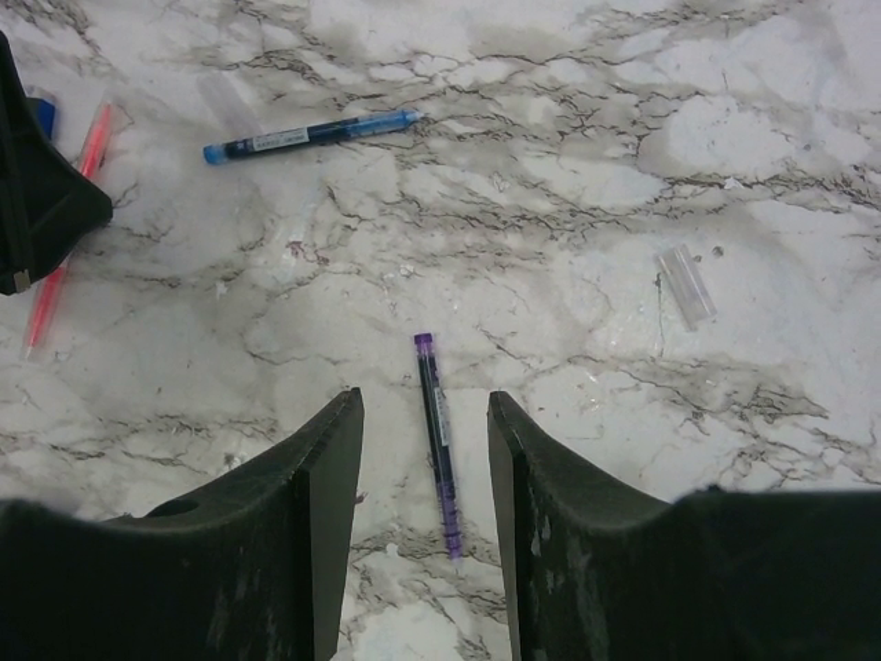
The gap from the gripper tips to the purple-blue pen at (432, 395) is around 12.9 centimetres.
The red pen at (92, 152) lies ahead of the gripper tips, along the gripper axis, by 19.0 centimetres.
The side-to-side move that centers the gripper on the blue pen at (372, 124) is 3.2 centimetres left.
The side offset from the fingertips to the red pen at (92, 152) works out to 19.0 centimetres left.
